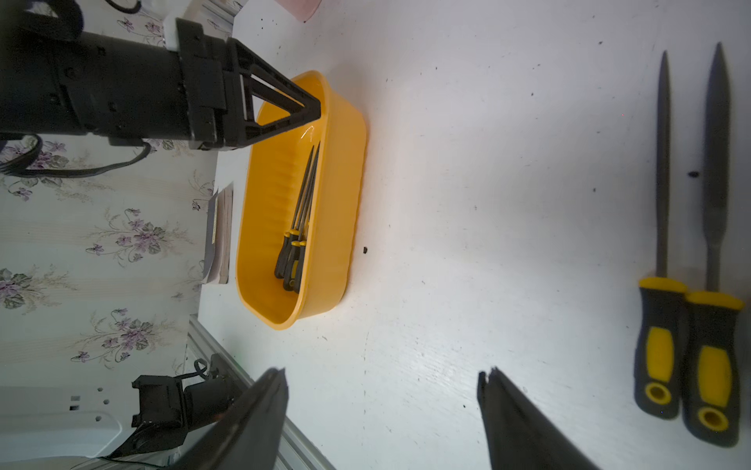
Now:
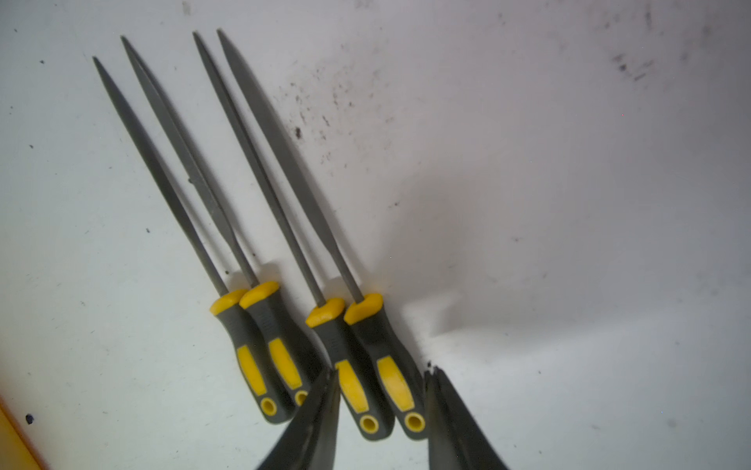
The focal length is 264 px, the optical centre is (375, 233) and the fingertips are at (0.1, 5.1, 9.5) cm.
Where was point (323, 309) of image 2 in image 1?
out of view
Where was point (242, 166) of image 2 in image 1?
out of view
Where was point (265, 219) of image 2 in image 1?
out of view
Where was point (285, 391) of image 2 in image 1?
[682, 395]
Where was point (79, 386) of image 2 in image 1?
[419, 254]
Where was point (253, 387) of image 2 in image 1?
[650, 367]
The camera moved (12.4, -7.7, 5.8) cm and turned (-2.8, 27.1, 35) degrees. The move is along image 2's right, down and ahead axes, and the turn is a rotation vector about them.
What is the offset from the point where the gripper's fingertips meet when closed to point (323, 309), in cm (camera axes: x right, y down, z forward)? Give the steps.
Same point in image 1: out of view, so can't triangulate
Estimated depth ≈ 10.7 cm
Right of the camera ≈ -2.1 cm
Down from the camera ≈ 2.9 cm
Offset = (right, down, depth) − fingertips = (-2.1, 2.9, 10.7) − (0.1, 5.1, 9.5) = (-2.2, -2.2, 1.2) cm
If I closed now, would that point be between the fingertips? no
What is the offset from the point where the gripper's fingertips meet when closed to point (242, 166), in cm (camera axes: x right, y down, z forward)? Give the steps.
Same point in image 1: out of view, so can't triangulate
Estimated depth ≈ 11.2 cm
Right of the camera ≈ -5.7 cm
Down from the camera ≈ -2.7 cm
Offset = (right, down, depth) − fingertips = (-5.7, -2.7, 11.2) − (0.1, 5.1, 9.5) = (-5.8, -7.8, 1.7) cm
If I closed now, would that point be between the fingertips? no
